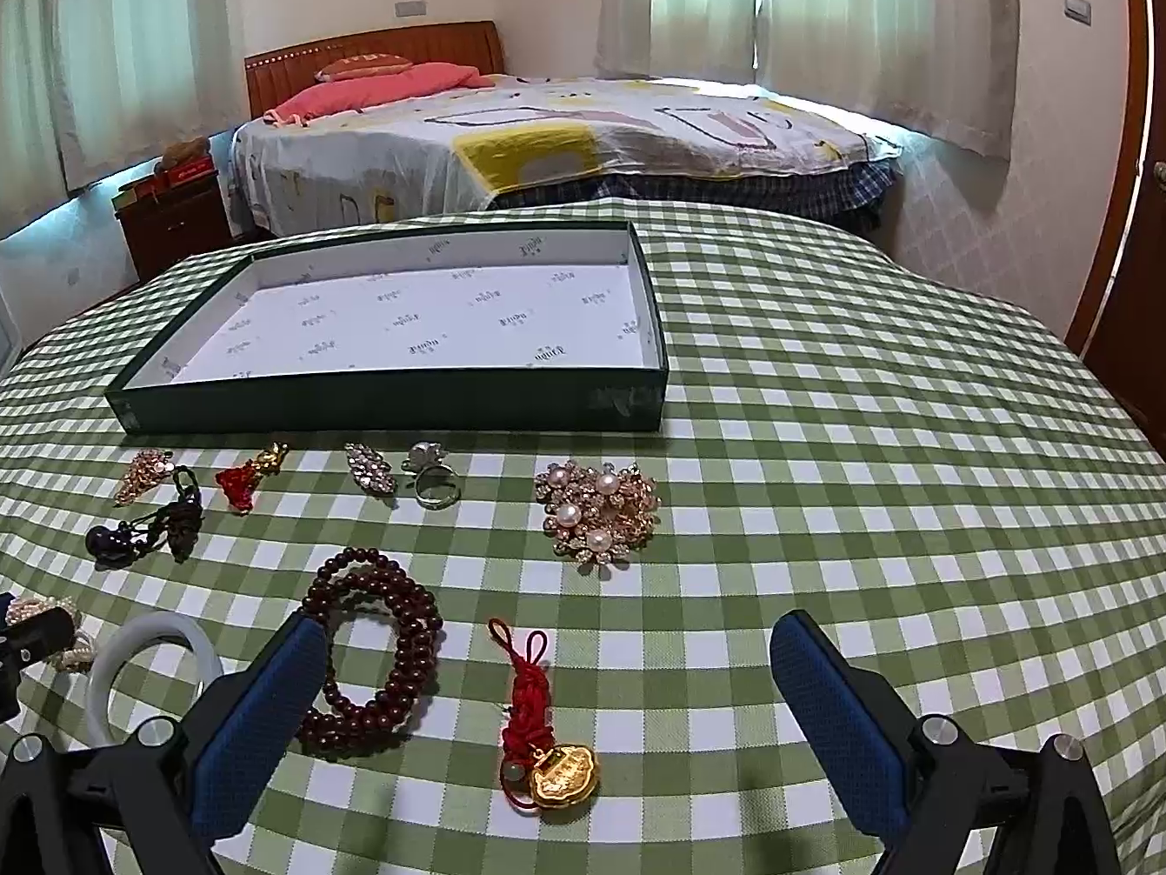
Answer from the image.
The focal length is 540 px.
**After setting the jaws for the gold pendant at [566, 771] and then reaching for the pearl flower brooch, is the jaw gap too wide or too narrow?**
Too narrow.

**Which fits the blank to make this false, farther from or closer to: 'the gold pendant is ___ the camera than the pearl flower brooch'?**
Farther from.

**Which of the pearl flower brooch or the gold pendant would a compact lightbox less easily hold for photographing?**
The pearl flower brooch.

